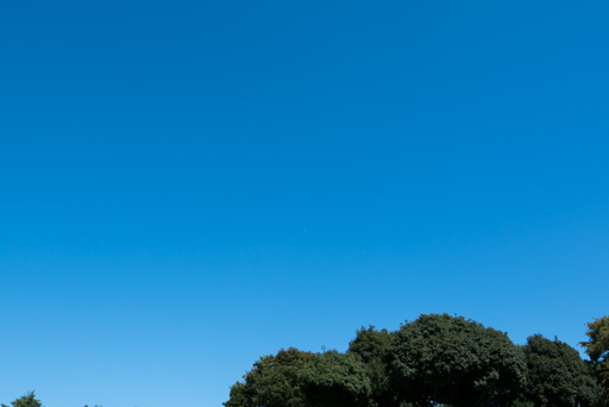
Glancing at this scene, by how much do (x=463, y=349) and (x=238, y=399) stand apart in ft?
120

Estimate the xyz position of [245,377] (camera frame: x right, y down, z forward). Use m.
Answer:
(-8.31, 22.69, 75.83)

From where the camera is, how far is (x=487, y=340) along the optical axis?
5031 centimetres

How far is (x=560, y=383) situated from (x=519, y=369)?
23.2m

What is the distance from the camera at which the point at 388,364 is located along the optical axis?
53.5 metres

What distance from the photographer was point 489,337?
5100 cm

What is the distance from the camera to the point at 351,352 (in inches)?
2467

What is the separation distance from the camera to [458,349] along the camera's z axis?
48978 mm

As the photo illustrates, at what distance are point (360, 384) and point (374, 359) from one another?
674cm

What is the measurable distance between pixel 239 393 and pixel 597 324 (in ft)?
146

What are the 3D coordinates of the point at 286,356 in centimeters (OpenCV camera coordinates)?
(-299, 2017, 7716)

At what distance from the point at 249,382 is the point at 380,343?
849 inches

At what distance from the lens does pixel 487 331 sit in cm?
5222

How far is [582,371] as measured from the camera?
238ft

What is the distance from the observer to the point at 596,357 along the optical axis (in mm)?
48199

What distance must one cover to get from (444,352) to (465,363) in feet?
5.82

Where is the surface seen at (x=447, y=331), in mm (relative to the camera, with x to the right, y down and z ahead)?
(12109, 10759, 50725)

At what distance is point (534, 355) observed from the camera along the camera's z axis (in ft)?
232
